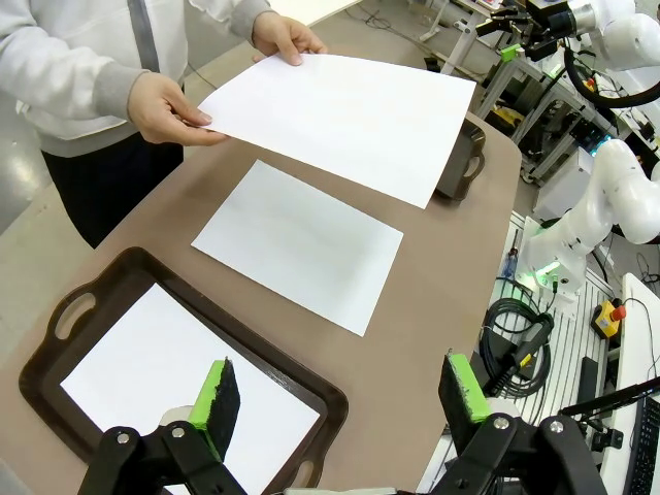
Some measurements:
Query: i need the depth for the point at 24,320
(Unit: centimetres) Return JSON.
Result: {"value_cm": 118.8}
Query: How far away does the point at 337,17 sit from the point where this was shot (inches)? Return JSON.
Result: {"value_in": 115.8}
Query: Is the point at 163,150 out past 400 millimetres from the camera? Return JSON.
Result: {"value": true}
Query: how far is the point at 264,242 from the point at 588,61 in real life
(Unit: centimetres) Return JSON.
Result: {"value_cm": 266.9}
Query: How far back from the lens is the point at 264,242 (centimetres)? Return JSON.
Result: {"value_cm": 58.2}
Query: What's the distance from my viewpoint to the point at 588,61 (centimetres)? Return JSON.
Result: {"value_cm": 189.4}
